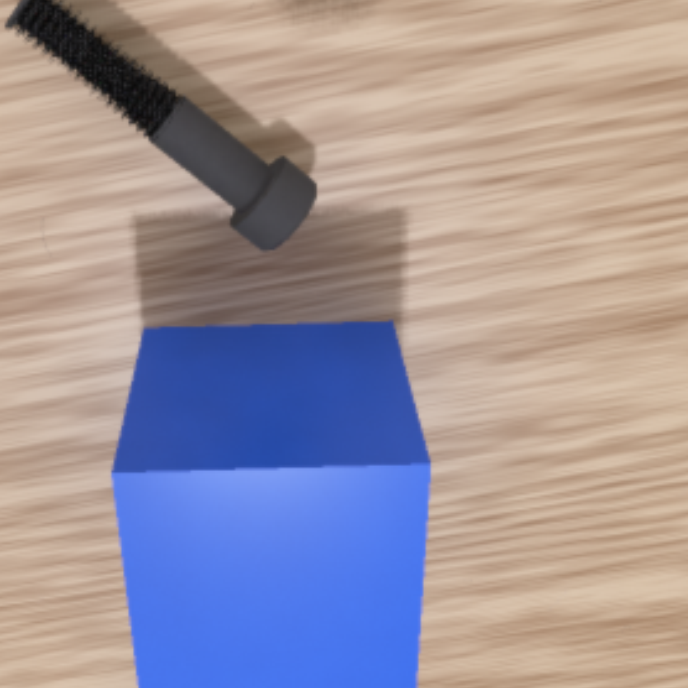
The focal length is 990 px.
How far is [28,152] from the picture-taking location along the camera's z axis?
211 millimetres

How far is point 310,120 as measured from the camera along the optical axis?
0.213m

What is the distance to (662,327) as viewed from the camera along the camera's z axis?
0.243 m

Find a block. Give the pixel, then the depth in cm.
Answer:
[273, 511], 18.7 cm

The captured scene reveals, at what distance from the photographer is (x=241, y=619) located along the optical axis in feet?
0.654

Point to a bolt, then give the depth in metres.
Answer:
[174, 124], 0.196 metres
